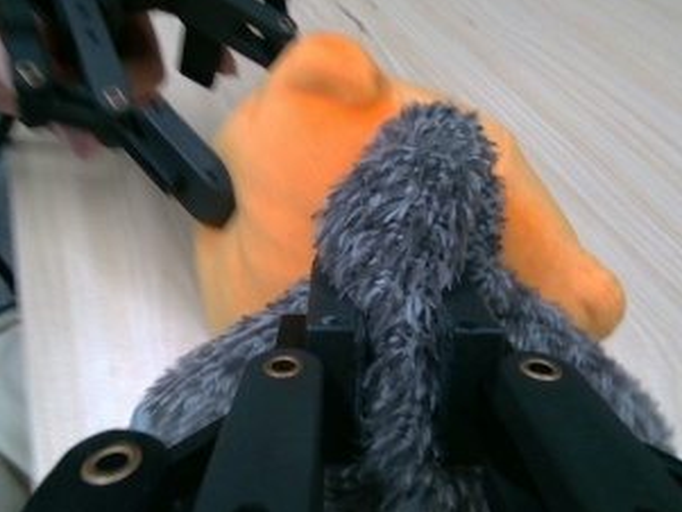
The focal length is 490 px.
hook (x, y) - no hook visible
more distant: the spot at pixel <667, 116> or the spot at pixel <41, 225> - the spot at pixel <667, 116>
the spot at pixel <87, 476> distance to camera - 5.4 cm
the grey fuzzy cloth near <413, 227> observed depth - 8.5 cm
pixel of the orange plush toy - <307, 173>
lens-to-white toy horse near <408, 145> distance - white toy horse not found
